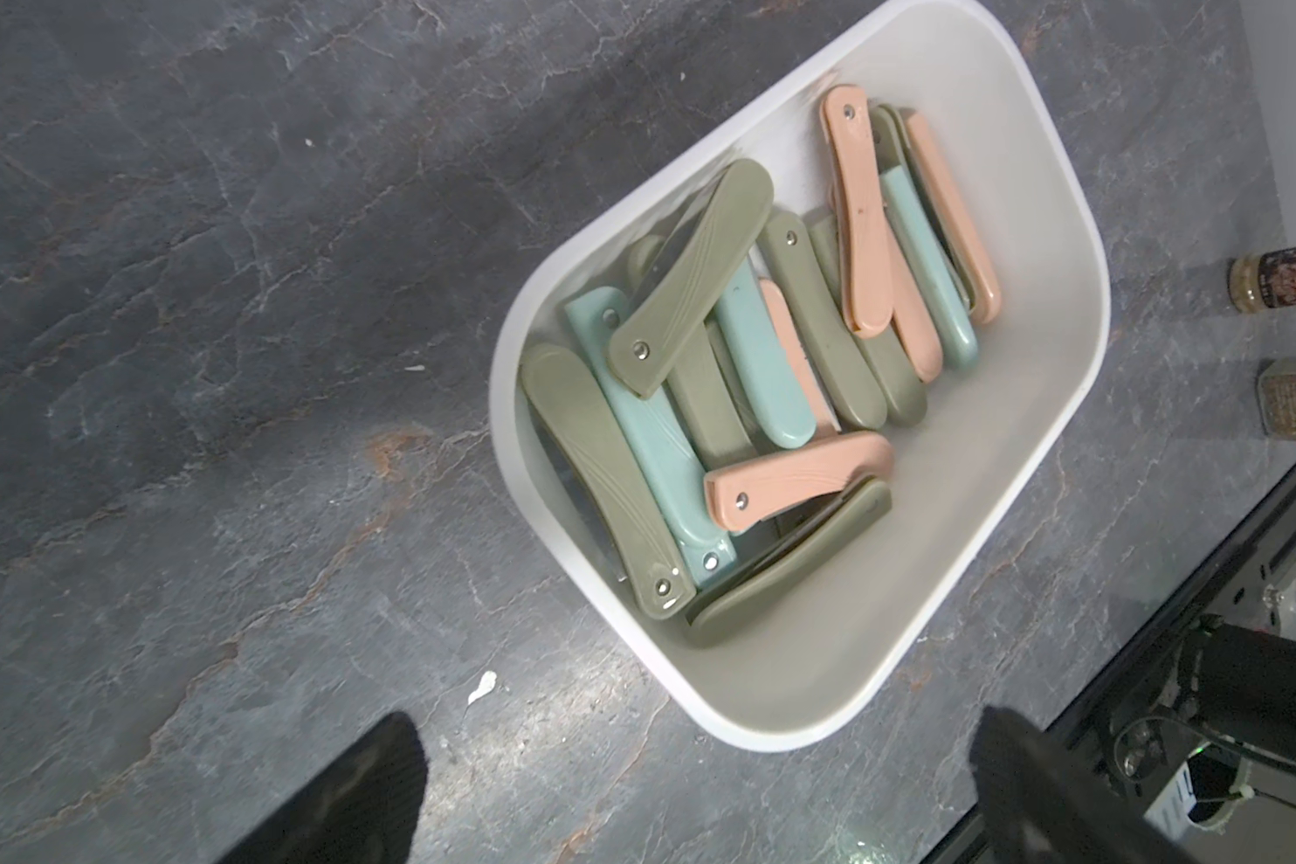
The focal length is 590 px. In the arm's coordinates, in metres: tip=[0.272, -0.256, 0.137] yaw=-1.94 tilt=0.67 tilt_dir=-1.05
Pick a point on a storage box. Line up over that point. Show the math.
Storage box: at (1044, 174)
Where the gripper would land: (533, 566)
Offset right in the image: about 0.198 m
Offset up in the image: about 0.145 m
Image right, in the arm's axes = (cos(yaw), sin(yaw)) = (cos(-1.94), sin(-1.94)) = (-0.361, -0.933)
Image up, in the arm's axes = (-sin(yaw), cos(yaw)) = (0.933, -0.361)
Move = offset right * image right + offset up * image up = 0.198 * (-0.361, -0.933) + 0.145 * (0.933, -0.361) = (0.064, -0.237) m
Target = tip + move = (0.272, -0.256) + (0.064, -0.237) = (0.336, -0.493) m
Distance to move = sqrt(0.064^2 + (-0.237)^2) = 0.245 m
Lined up already (within 0.02 m)? 0.245 >= 0.02, so no
